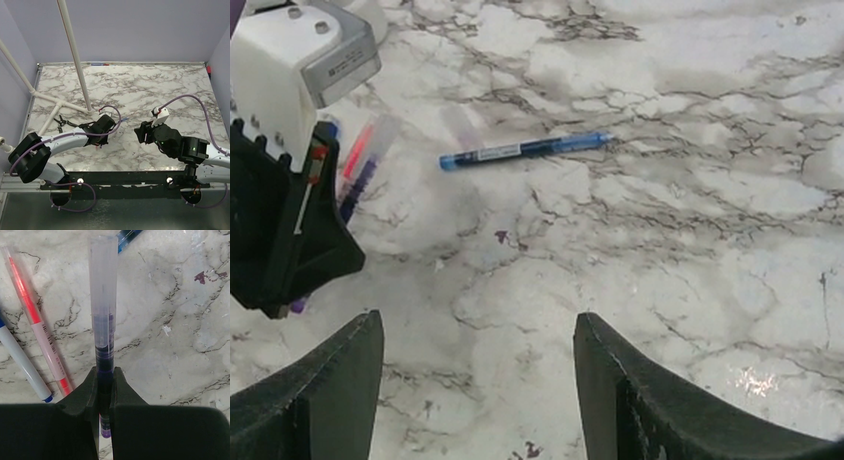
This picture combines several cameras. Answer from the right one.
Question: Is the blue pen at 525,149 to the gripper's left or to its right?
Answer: right

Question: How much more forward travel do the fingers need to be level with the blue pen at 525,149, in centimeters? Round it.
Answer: 23 centimeters

